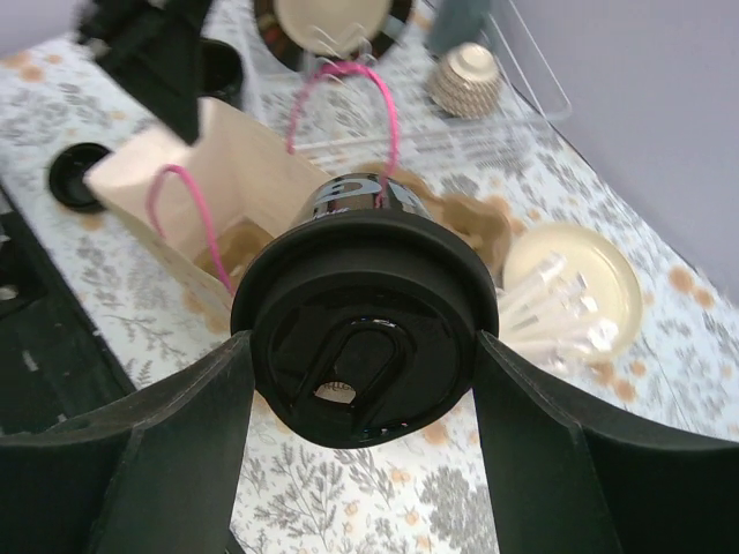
point (473, 500) or point (152, 388) nearer to camera
The nearer one is point (152, 388).

point (529, 388) or point (106, 57) nearer to camera
The nearer one is point (529, 388).

point (452, 173) or point (137, 305) nearer to camera
The nearer one is point (137, 305).

